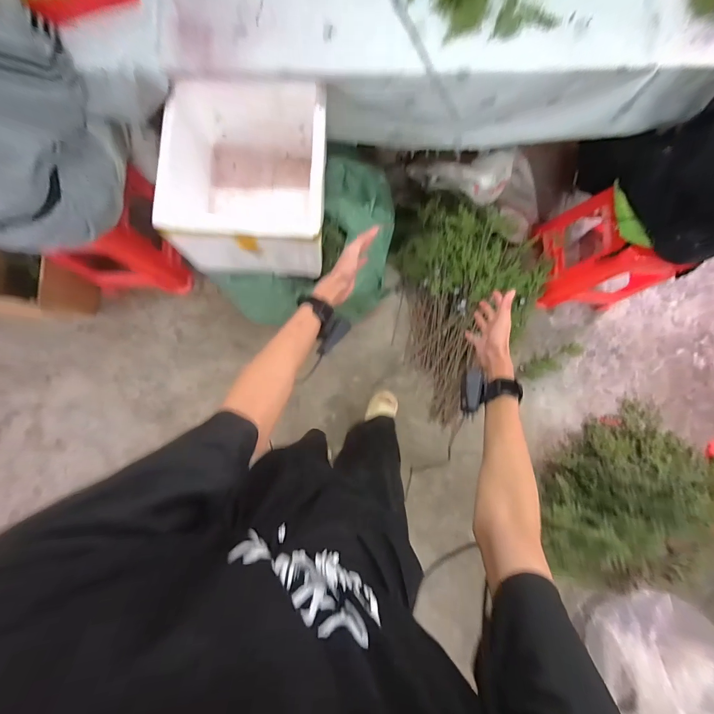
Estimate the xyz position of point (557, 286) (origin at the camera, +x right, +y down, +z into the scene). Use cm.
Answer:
(83.5, -29.3, 136.4)

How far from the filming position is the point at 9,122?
0.662 metres

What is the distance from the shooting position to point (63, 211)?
33.01 inches

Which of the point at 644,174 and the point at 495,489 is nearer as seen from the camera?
the point at 495,489

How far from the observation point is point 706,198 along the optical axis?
2.559 ft

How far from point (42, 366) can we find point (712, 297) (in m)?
2.918

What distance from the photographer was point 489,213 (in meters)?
1.224

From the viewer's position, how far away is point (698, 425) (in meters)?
1.432

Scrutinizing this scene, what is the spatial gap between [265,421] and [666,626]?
1725 mm

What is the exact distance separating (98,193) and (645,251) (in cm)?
160.8

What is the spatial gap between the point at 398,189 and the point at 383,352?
2.412ft

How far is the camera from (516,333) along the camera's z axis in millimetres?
1394

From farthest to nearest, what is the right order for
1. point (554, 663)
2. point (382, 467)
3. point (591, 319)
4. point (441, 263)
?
point (591, 319) > point (441, 263) > point (382, 467) > point (554, 663)

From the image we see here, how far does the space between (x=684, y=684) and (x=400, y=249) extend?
1.769m

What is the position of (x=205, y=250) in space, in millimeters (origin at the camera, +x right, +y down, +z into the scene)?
(-466, -329, 1007)

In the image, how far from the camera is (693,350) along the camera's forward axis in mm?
1464

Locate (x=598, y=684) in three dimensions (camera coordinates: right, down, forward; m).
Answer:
(0.178, 0.241, 0.241)

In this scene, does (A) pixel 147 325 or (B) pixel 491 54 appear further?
(A) pixel 147 325

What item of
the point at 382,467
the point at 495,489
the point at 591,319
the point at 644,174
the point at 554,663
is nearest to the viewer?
the point at 554,663

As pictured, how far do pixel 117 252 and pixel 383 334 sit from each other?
1.048 m

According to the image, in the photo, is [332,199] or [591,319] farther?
[591,319]

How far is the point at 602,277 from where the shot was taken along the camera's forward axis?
1.201m

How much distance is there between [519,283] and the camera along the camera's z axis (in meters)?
1.288
